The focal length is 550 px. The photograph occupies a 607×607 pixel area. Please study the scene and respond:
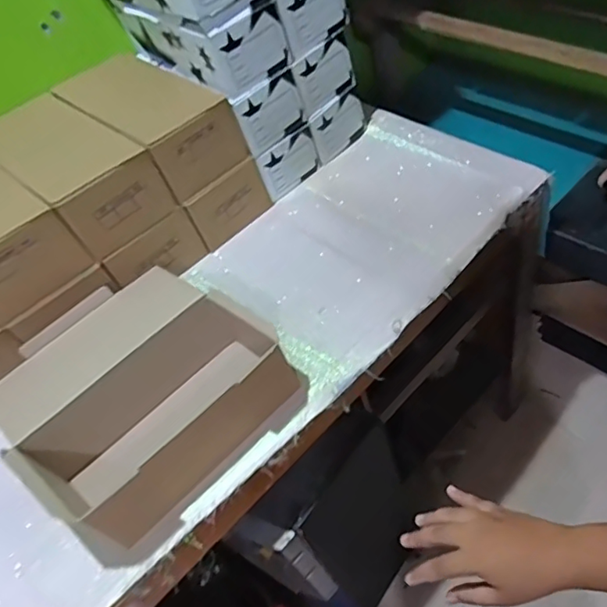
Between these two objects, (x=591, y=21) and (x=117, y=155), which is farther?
(x=591, y=21)

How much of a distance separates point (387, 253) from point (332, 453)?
321mm

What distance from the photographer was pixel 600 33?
3.508 ft

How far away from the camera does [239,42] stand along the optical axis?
0.850 meters

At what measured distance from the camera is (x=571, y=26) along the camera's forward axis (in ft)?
3.706

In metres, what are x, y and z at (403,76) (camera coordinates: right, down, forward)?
(0.259, -0.544, 1.382)

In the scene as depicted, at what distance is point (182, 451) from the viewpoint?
2.419 ft

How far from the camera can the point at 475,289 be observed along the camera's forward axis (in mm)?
1104

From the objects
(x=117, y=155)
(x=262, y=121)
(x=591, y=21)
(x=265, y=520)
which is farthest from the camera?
(x=591, y=21)

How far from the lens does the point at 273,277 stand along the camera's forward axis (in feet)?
2.903

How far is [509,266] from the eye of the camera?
3.476ft

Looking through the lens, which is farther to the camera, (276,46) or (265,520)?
(276,46)

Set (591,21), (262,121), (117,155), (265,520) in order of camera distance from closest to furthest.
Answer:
(265,520) < (117,155) < (262,121) < (591,21)

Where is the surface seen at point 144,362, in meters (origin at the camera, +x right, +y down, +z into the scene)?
(-0.197, 0.084, 0.774)

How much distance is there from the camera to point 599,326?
48.82 inches

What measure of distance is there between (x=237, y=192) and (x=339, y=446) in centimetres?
44.0

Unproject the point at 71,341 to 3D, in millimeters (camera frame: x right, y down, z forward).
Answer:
(-278, 56, 766)

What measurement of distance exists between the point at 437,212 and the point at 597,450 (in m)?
0.915

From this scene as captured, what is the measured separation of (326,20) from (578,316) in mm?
866

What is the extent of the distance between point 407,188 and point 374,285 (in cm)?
20.3

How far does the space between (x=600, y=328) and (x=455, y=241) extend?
0.662 meters

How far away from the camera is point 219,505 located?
2.141 feet
